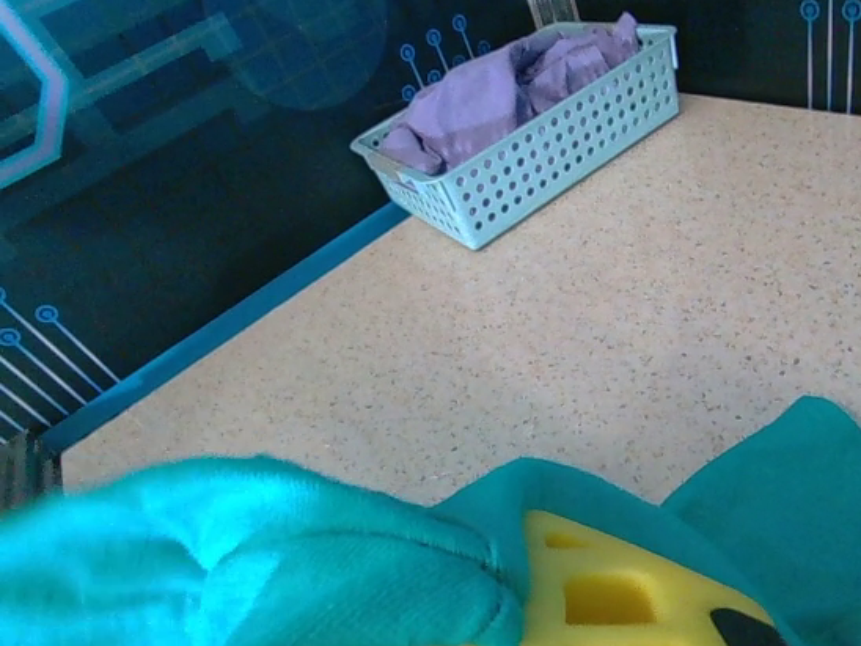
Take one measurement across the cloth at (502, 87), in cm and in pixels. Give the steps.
True size ≈ 25.9 cm
Edge pixels: (391, 157), (600, 26)
Size in the image = sqrt((600 - 391)^2 + (157 - 26)^2) = 247 px
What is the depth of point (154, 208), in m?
0.594
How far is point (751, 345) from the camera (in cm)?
38.1
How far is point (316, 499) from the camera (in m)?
0.062
